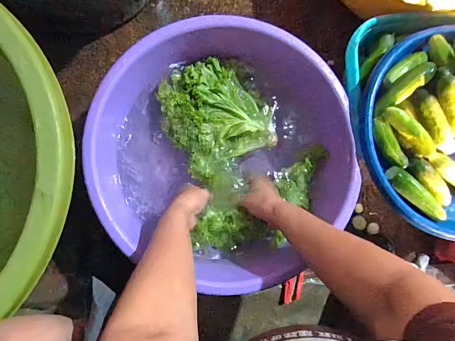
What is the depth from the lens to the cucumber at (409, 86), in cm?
50.9
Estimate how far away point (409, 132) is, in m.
0.491
